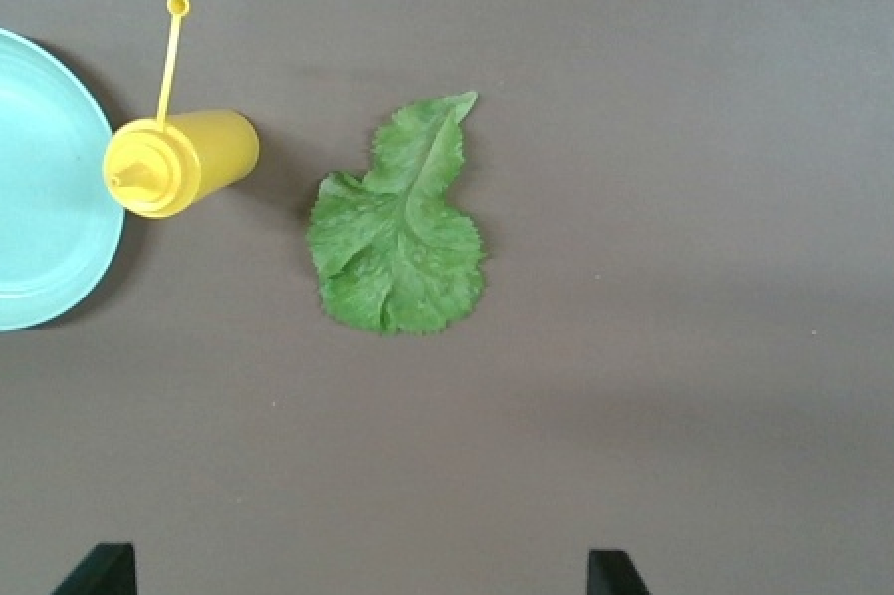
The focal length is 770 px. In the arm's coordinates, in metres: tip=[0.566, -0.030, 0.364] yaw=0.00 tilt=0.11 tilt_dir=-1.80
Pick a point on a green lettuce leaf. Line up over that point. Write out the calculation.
Green lettuce leaf: at (399, 223)
Where the gripper would land: (410, 258)
Offset right in the picture ≈ -0.007 m
Offset up in the picture ≈ 0.024 m
Picture right, in the arm's axes = (cos(yaw), sin(yaw)) = (cos(0.00), sin(0.00)) = (1.000, 0.000)
Picture up, in the arm's axes = (-sin(yaw), cos(yaw)) = (0.000, 1.000)
Move = offset right × picture right + offset up × picture up = -0.007 × (1.000, 0.000) + 0.024 × (0.000, 1.000) = (-0.007, 0.024) m
Target = tip + move = (0.566, -0.030) + (-0.007, 0.024) = (0.559, -0.006) m
Length of the move = √((-0.007)² + 0.024²) = 0.025 m
Lined up before moving (within 0.02 m)? 0.025 ≥ 0.02, so no
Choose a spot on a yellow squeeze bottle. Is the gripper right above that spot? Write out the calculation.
Yellow squeeze bottle: at (186, 162)
Where the gripper would land: (410, 258)
Offset right in the picture ≈ -0.104 m
Offset up in the picture ≈ 0.072 m
Picture right, in the arm's axes = (cos(yaw), sin(yaw)) = (cos(0.00), sin(0.00)) = (1.000, 0.000)
Picture up, in the arm's axes = (-sin(yaw), cos(yaw)) = (0.000, 1.000)
Move = offset right × picture right + offset up × picture up = -0.104 × (1.000, 0.000) + 0.072 × (0.000, 1.000) = (-0.104, 0.072) m
Target = tip + move = (0.566, -0.030) + (-0.104, 0.072) = (0.462, 0.042) m
Length of the move = √((-0.104)² + 0.072²) = 0.126 m
Lined up (within 0.02 m)? 0.126 ≥ 0.02, so no
